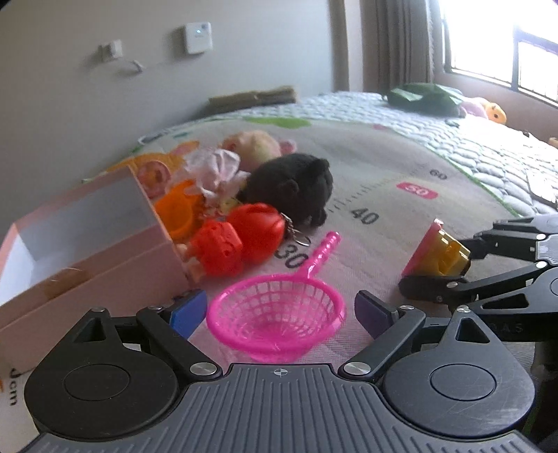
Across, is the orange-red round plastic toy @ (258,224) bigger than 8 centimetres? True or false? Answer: false
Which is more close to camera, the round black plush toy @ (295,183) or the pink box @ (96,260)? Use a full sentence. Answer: Of the round black plush toy @ (295,183) and the pink box @ (96,260), the shallower in depth is the pink box.
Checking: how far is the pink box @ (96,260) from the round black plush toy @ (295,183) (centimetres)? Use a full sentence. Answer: The distance of the pink box @ (96,260) from the round black plush toy @ (295,183) is about 17 centimetres.
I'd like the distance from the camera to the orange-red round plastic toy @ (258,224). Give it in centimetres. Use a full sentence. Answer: Relative to the camera, the orange-red round plastic toy @ (258,224) sits at a depth of 21 centimetres.
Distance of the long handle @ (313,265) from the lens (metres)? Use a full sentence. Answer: Relative to the camera, the long handle @ (313,265) sits at a depth of 0.22 metres.
